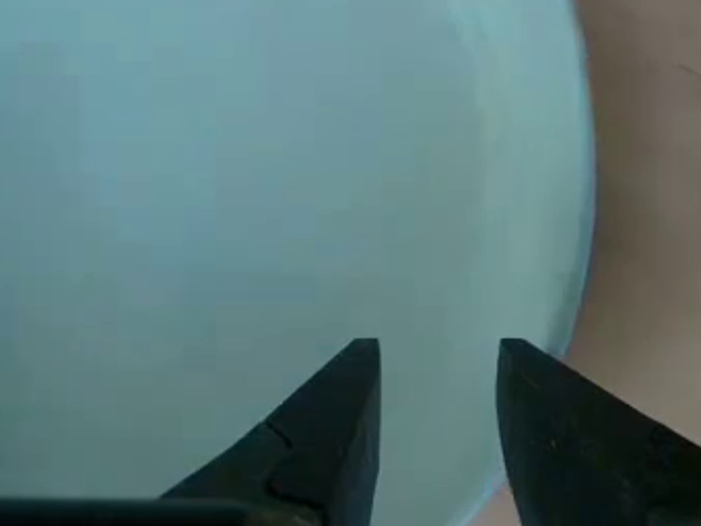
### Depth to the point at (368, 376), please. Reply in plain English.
It's roughly 3.5 inches from the lens.

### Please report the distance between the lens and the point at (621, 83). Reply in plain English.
Close to 4.9 inches.

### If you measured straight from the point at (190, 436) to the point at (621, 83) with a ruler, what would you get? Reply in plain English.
~5.0 inches

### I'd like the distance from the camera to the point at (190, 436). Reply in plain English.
Roughly 6.6 inches.

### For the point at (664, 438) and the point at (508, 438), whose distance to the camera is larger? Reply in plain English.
the point at (508, 438)

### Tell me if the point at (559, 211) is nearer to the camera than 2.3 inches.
no

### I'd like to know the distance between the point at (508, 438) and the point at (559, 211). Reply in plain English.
Just about 1.9 inches.

